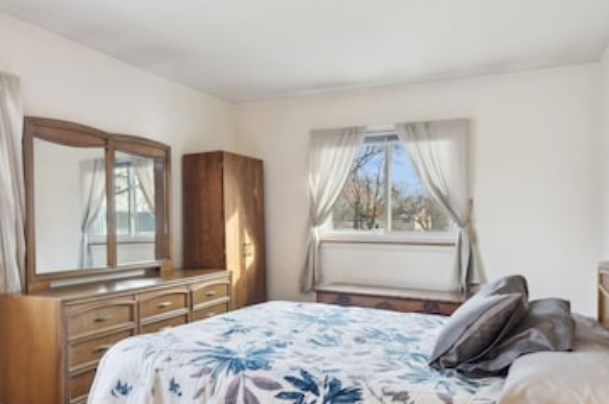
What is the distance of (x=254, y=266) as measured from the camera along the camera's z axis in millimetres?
4939

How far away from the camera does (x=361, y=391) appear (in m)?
1.81

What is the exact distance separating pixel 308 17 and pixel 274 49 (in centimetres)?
62

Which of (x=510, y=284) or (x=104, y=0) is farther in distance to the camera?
(x=104, y=0)

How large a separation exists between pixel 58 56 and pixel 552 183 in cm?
396

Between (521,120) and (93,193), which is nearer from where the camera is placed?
(93,193)

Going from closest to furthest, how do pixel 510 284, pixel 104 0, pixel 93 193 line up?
pixel 510 284 < pixel 104 0 < pixel 93 193

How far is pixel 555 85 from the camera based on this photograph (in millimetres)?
4268

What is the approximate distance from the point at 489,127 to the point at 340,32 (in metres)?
1.74

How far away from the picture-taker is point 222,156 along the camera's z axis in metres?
4.55

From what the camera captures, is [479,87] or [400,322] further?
[479,87]

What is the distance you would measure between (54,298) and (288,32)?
89.9 inches

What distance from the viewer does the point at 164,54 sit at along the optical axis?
12.6ft

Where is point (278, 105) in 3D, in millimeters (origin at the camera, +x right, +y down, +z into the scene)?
(-293, -1011, 5283)

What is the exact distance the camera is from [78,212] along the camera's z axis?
344cm

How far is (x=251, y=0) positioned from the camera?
2965 mm

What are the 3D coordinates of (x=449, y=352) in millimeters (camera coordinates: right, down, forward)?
(570, 603, 1973)

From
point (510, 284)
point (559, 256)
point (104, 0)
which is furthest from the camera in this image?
point (559, 256)

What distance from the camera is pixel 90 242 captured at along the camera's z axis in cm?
350

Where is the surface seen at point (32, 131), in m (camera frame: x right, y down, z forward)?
(-1.76, -0.45, 3.11)

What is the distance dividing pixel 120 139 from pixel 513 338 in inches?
122

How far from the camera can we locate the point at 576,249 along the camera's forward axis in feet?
13.7

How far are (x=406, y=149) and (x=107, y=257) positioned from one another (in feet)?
9.12
